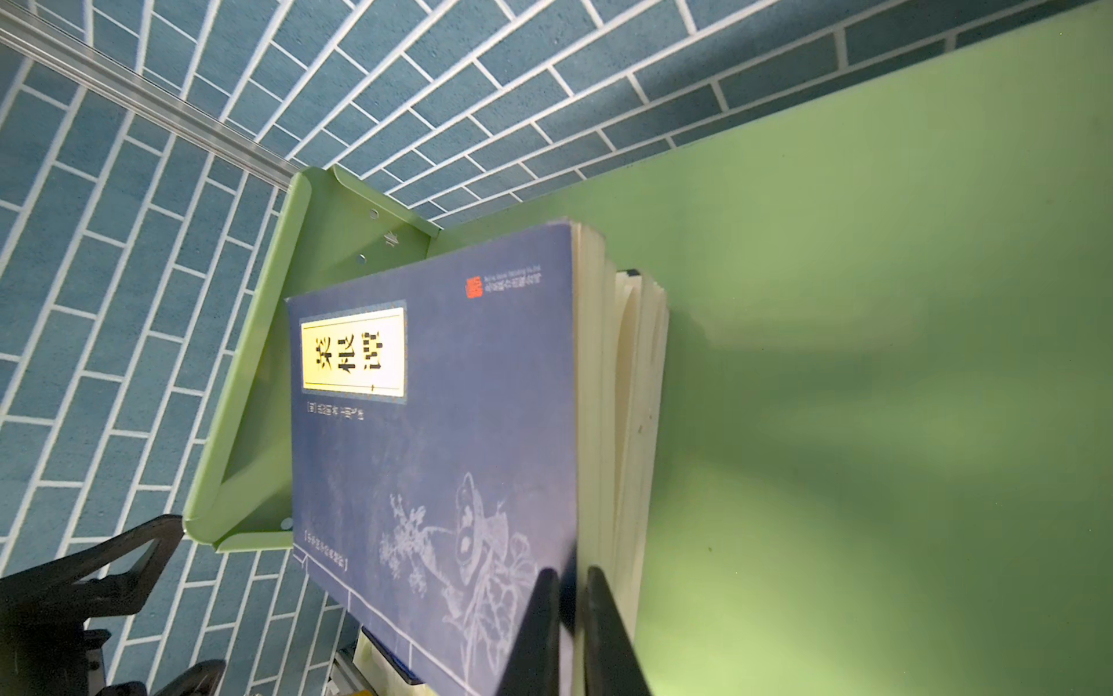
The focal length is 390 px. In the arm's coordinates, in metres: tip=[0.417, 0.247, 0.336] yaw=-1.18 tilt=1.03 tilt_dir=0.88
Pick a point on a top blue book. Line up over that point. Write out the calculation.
Top blue book: pixel (433, 433)
Where the gripper would land: (640, 577)
Offset right in the image ≈ -0.047 m
Offset up in the image ≈ 0.041 m
Image right, in the arm's axes = (cos(yaw), sin(yaw)) = (cos(-1.18), sin(-1.18)) = (0.381, -0.925)
Image up, in the arm's axes = (-sin(yaw), cos(yaw)) = (0.925, 0.381)
Move = offset right · image right + offset up · image up = -0.047 · (0.381, -0.925) + 0.041 · (0.925, 0.381) = (0.020, 0.059) m
Goal = tip + move = (0.417, 0.247) + (0.020, 0.059) = (0.437, 0.306) m
Distance to move = √(0.020² + 0.059²) = 0.062 m
Lined up before the move (within 0.02 m)? 0.062 ≥ 0.02, so no
